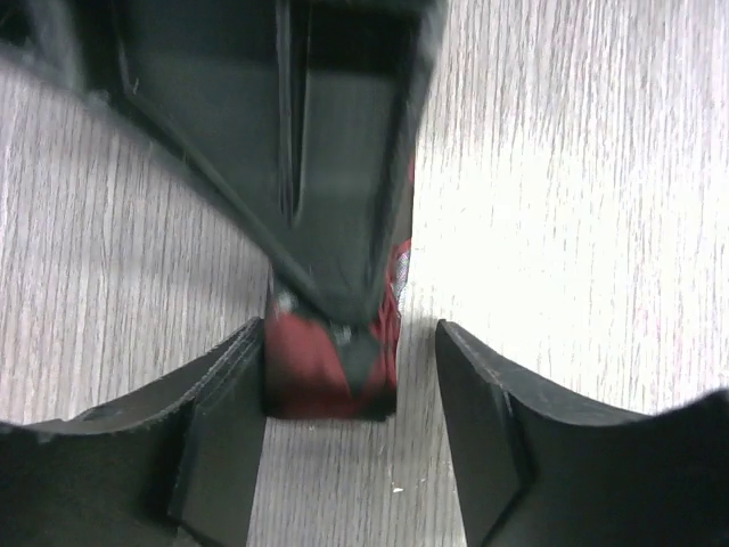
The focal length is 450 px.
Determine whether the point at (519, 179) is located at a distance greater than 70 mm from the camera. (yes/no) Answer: Yes
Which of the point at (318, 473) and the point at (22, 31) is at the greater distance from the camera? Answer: The point at (318, 473)
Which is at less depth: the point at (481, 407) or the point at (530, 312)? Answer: The point at (481, 407)
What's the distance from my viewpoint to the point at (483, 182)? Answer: 159 mm
